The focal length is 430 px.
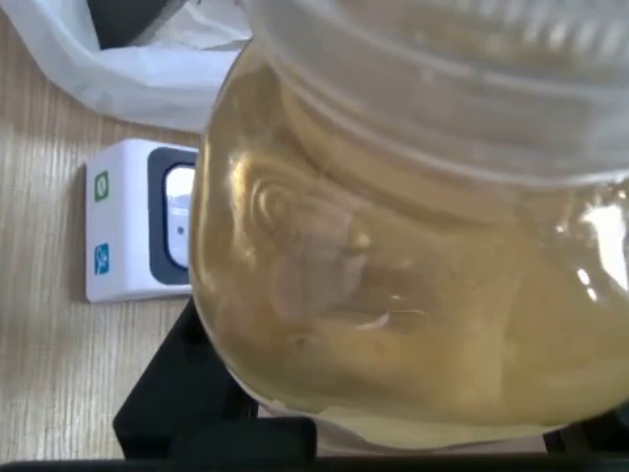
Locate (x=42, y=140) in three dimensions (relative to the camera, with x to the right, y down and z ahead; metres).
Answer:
(-0.170, -0.060, 0.279)

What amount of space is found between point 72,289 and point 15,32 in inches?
6.46

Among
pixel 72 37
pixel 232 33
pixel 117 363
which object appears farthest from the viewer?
pixel 232 33

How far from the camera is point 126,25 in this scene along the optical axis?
0.882 feet

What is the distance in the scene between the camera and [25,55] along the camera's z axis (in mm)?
280

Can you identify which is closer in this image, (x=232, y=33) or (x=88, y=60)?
(x=88, y=60)

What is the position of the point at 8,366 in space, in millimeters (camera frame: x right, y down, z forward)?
(-168, 72, 247)

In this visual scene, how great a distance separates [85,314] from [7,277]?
0.154ft

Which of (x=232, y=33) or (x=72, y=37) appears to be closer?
(x=72, y=37)

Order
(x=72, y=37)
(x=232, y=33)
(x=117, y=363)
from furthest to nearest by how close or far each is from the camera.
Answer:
(x=232, y=33)
(x=117, y=363)
(x=72, y=37)

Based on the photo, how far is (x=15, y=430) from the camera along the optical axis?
244 millimetres

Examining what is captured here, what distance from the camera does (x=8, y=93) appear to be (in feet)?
0.887

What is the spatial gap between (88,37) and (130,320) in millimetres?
177

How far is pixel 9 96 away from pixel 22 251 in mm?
95

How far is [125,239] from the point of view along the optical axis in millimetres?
255

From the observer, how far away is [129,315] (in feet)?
0.976

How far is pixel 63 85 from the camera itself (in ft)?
0.922

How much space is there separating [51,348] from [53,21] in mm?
183

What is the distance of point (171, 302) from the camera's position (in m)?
0.317

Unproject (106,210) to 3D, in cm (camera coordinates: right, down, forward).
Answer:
(-12.5, -1.6, 26.9)

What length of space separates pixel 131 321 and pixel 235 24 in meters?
0.279

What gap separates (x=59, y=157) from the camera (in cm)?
28.4
